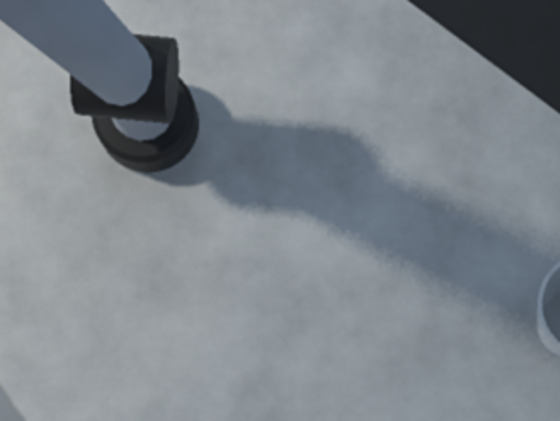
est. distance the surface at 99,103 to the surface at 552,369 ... 15 inches
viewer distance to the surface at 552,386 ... 38 inches
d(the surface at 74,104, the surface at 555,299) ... 15 inches
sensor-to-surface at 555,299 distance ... 38 inches
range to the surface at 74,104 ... 36 inches
